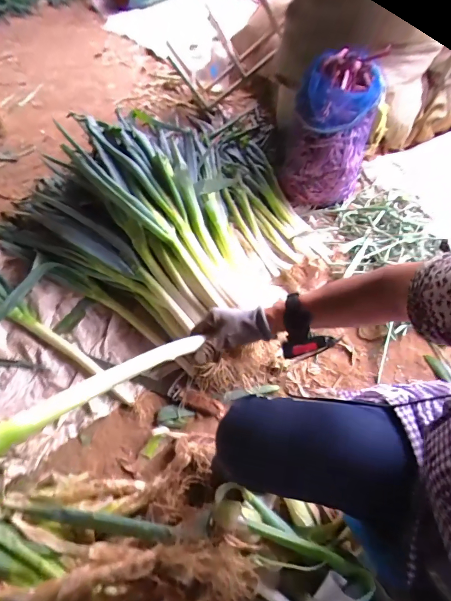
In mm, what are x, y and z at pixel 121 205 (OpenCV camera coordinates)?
(-303, -278, 938)

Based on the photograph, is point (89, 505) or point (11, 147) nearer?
point (89, 505)

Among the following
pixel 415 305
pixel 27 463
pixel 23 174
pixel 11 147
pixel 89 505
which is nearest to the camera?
pixel 415 305

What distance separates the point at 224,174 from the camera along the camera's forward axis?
122.8 cm

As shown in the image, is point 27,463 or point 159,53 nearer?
point 27,463

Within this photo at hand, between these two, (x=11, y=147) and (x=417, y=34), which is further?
(x=11, y=147)

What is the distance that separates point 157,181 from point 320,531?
3.105 ft

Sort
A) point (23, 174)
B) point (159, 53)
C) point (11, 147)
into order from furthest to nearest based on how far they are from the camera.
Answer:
point (159, 53) → point (11, 147) → point (23, 174)

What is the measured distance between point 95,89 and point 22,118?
445 millimetres

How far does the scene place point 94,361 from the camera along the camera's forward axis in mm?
905

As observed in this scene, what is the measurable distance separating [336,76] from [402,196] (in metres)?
0.458

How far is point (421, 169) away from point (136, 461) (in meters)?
1.387

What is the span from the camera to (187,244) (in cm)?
89.7

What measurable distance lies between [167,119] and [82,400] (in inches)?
65.97

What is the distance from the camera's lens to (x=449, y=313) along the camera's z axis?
12.10 inches

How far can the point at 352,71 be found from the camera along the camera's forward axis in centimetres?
87.0

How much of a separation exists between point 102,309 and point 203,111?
1103 mm

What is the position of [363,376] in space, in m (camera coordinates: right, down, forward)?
(0.369, 0.203, 0.857)

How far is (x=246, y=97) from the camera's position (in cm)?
158.1

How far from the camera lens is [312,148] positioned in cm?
101.2

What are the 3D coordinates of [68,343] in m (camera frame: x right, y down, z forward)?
(-0.445, 0.123, 0.914)

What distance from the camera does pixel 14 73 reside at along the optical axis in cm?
198.6

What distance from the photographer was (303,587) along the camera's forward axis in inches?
23.18
